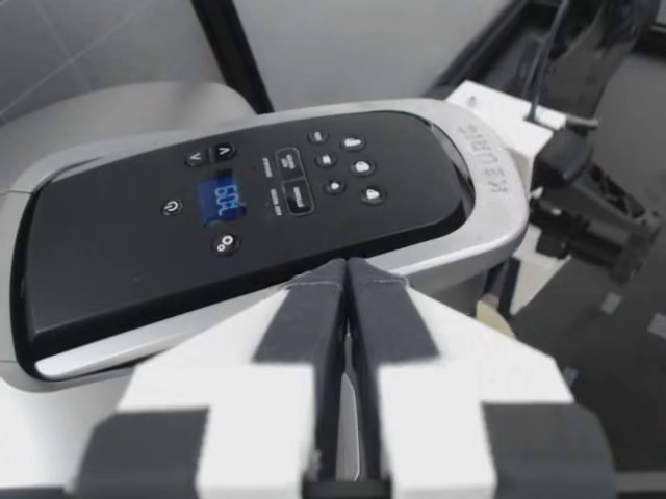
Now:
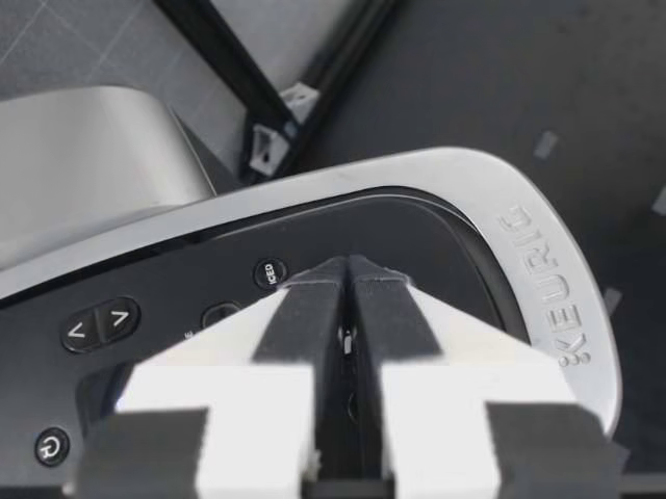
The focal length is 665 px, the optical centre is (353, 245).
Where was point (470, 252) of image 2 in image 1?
[439, 140]
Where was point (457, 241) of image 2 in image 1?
[431, 132]
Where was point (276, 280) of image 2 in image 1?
[322, 140]
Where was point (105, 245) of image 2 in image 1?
[219, 125]
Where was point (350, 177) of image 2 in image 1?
[371, 104]
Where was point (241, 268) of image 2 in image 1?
[302, 134]
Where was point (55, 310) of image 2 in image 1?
[184, 149]
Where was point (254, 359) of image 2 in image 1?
on the gripper
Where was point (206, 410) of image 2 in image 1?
on the gripper
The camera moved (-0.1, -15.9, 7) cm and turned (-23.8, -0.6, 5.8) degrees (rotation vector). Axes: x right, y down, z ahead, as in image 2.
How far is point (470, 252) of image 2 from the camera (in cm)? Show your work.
Match in image 1: (439, 140)
Lens distortion: small
Corrected for the turn = (439, 140) rotated by (23.8, 0.6, -5.8) degrees = (433, -194)
Disparity in y = -194 − 252 = -446 px
Pixels from centre = -194 − 245 = -439 px
Depth = (focal length × move down − pixels from centre × move ahead) / disparity = (665 × (-15.9) − (-439) × 7) / (-446) = (-10573.5 − (-3073)) / (-446) = -7500.5 / (-446) = 16.8 cm
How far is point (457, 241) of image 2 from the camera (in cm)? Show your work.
Match in image 1: (431, 132)
Lens distortion: small
Corrected for the turn = (431, 132) rotated by (23.8, 0.6, -5.8) degrees = (423, -204)
Disparity in y = -204 − 241 = -445 px
Pixels from centre = -204 − 245 = -449 px
Depth = (focal length × move down − pixels from centre × move ahead) / disparity = (665 × (-15.9) − (-449) × 7) / (-445) = (-10573.5 − (-3143)) / (-445) = -7430.5 / (-445) = 16.7 cm
